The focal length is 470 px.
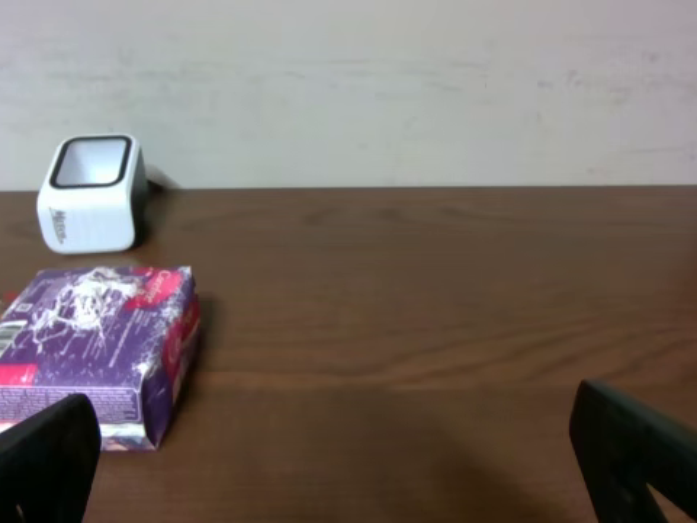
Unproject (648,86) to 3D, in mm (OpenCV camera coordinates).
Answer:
(362, -211, 583)

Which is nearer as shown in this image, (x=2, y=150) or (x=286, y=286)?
(x=286, y=286)

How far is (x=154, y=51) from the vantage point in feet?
1.696

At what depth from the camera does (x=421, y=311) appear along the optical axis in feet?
1.296

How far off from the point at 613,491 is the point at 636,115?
25.20 inches

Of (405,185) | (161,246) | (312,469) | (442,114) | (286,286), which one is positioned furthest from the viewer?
(405,185)

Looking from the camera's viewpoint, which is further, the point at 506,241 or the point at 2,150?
the point at 2,150

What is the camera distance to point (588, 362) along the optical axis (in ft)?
1.141

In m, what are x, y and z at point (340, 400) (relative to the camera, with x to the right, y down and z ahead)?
(-0.006, 0.091, 0.310)

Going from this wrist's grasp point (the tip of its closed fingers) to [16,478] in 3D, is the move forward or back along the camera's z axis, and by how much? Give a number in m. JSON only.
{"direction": "back", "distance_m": 0.027}

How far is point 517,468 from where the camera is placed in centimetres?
27.2

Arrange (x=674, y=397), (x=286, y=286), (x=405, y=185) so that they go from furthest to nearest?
(x=405, y=185), (x=286, y=286), (x=674, y=397)

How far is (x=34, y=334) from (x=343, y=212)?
1.148 ft

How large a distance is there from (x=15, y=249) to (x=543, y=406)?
505mm

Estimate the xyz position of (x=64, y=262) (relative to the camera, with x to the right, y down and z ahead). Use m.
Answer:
(-0.278, 0.001, 0.445)

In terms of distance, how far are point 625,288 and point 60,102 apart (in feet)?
2.078

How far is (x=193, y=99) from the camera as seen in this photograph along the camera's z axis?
0.547m

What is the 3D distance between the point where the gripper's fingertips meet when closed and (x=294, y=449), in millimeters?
200

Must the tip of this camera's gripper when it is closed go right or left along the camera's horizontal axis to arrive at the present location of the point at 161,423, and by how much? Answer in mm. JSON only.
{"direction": "left", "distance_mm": 105}

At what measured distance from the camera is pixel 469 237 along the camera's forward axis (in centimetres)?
50.8

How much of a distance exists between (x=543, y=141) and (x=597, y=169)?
0.291 ft

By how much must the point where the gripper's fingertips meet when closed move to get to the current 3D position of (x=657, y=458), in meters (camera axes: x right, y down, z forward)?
(0.053, -0.004, -0.020)

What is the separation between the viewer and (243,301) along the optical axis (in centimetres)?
40.1

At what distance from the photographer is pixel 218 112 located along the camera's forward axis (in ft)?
1.829

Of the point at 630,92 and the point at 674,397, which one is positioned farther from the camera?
the point at 630,92

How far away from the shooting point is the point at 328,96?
559mm

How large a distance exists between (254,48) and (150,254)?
260 millimetres
